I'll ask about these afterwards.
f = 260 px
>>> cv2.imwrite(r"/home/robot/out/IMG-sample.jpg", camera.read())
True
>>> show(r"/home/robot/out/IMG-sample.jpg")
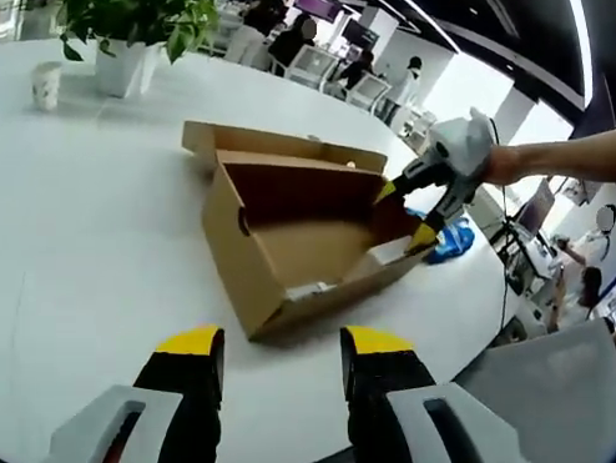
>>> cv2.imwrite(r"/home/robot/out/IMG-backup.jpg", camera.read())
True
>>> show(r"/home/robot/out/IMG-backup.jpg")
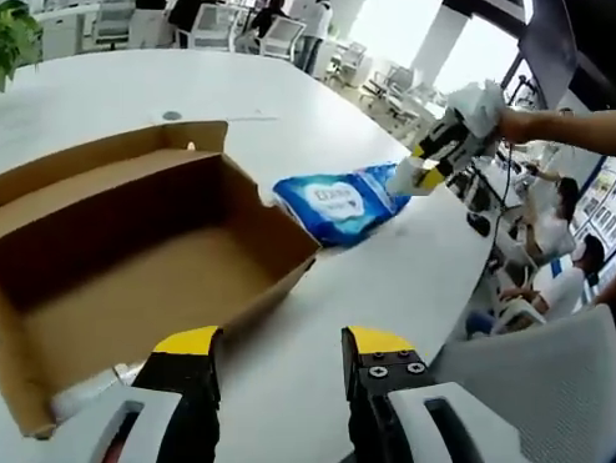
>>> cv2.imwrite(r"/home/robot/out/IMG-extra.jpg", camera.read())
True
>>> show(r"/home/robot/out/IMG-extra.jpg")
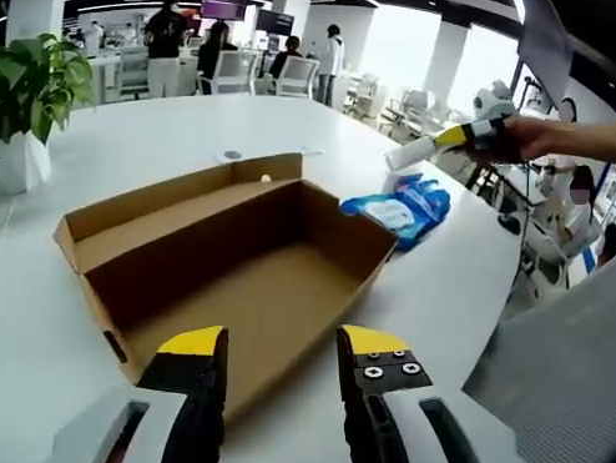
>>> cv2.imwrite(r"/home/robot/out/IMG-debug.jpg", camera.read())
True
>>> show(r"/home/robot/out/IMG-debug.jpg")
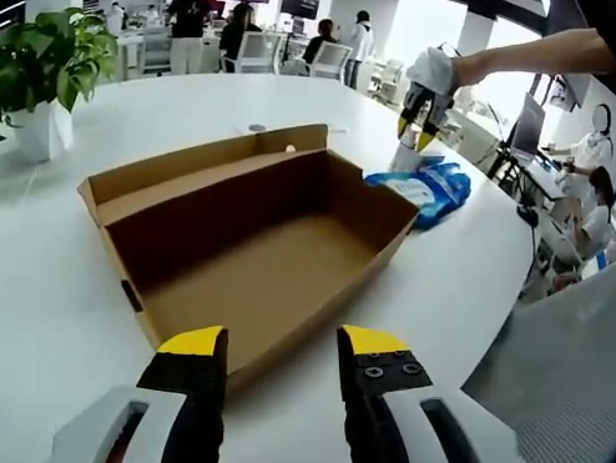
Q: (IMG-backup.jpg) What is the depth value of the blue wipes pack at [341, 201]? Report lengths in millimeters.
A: 399
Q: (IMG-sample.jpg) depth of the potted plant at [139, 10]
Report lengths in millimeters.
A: 247
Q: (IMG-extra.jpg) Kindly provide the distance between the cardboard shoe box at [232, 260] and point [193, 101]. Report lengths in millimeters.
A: 798
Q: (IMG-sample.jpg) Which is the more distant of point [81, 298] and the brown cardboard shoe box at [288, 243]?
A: brown cardboard shoe box at [288, 243]
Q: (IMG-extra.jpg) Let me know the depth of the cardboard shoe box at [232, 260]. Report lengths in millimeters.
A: 324
